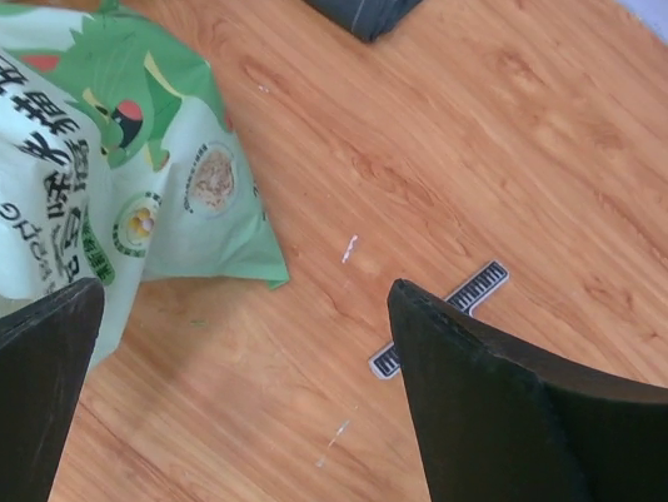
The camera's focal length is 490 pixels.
**Question:** Distance of the green-and-white litter bag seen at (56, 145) from the lens?
**Answer:** 218 mm

**Question:** Tell me which way, left or right, the TCP should go for the green-and-white litter bag.
**Answer:** Left

